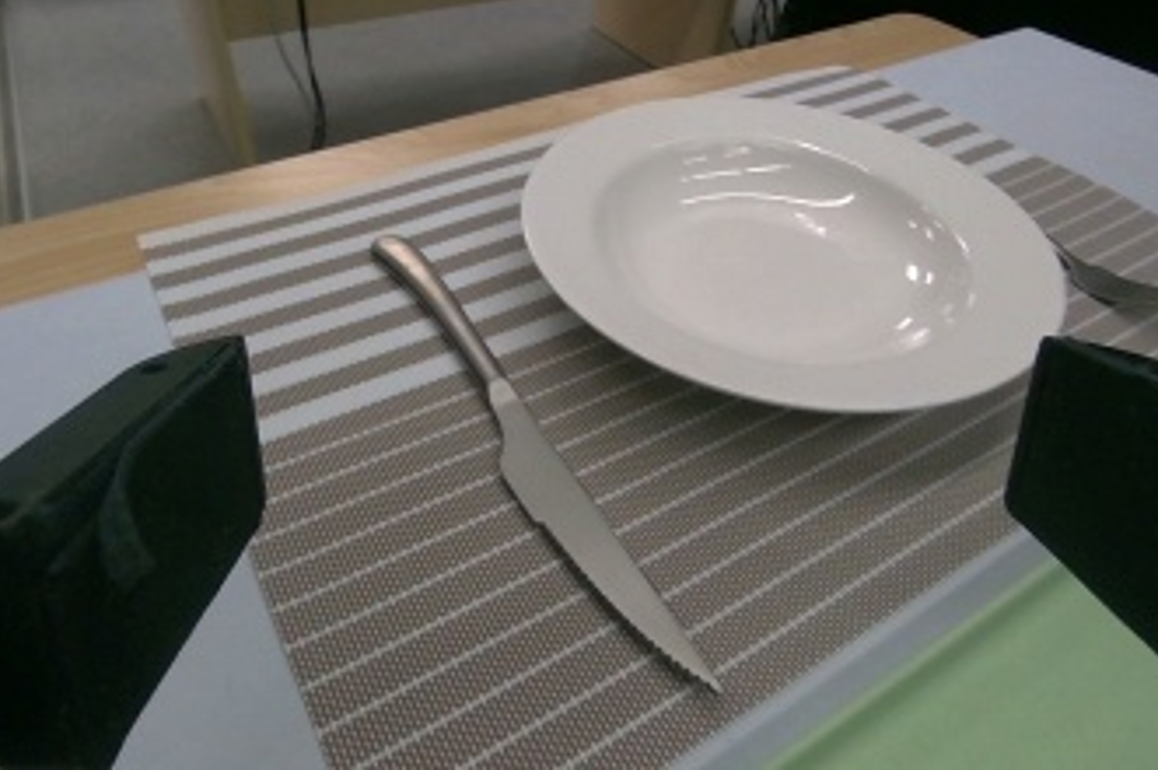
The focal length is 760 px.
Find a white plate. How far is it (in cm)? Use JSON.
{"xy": [778, 246], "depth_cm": 34.4}
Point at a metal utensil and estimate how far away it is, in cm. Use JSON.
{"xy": [1107, 288], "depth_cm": 34.1}
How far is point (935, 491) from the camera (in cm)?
25.6
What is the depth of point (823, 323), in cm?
30.7
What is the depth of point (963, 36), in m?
0.60
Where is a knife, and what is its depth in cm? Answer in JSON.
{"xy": [544, 484], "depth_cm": 24.7}
